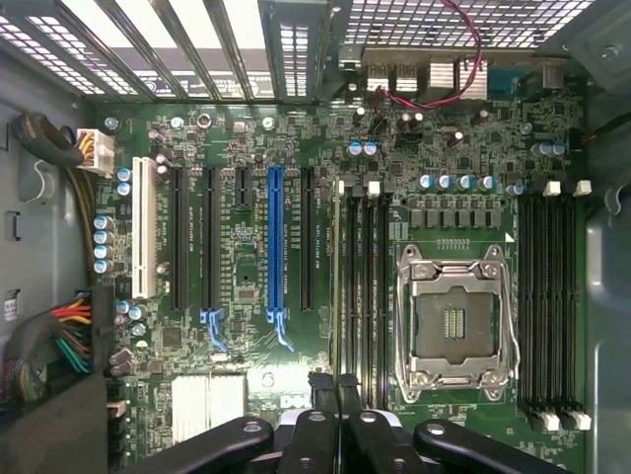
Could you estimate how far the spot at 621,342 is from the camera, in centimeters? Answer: 23.3 centimeters
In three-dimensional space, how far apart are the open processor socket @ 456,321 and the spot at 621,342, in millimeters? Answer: 96 millimeters
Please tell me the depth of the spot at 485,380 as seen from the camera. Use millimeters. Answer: 251 millimeters
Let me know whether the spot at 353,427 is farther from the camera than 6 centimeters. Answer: yes
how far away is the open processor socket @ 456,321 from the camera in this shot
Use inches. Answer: 9.9 inches
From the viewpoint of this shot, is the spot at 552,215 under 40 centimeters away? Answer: yes
